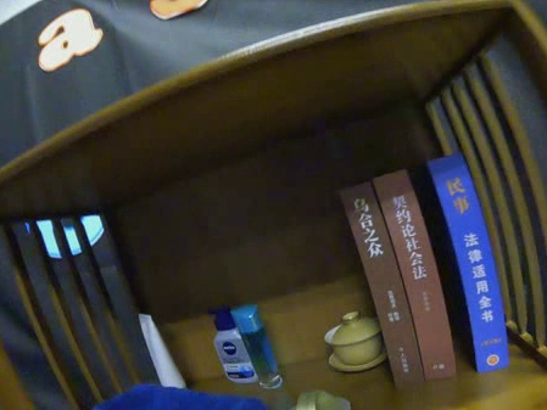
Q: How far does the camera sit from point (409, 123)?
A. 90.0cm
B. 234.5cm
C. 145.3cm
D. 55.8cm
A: D
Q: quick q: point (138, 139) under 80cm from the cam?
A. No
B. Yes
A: B
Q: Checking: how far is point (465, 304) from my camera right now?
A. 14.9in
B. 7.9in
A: A
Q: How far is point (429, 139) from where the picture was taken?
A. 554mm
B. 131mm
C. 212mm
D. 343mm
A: A
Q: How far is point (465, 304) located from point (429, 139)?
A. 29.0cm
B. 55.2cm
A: A
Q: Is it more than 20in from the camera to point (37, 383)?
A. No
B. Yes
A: B
